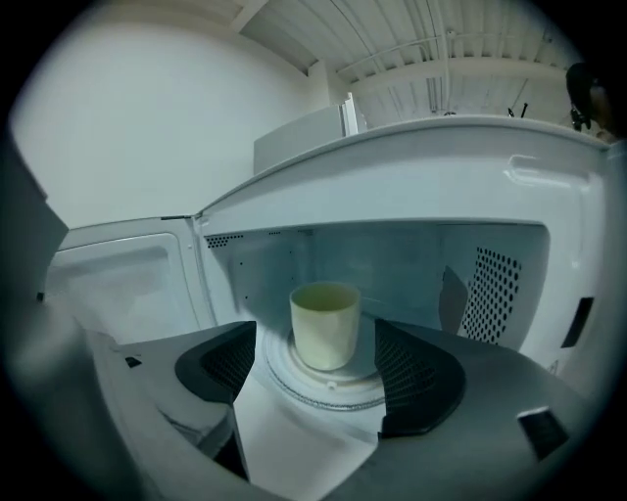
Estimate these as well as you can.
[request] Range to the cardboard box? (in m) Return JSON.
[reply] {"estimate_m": null}
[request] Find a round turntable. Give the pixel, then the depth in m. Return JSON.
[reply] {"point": [324, 386], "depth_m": 0.147}
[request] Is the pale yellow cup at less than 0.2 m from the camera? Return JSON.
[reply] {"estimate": true}
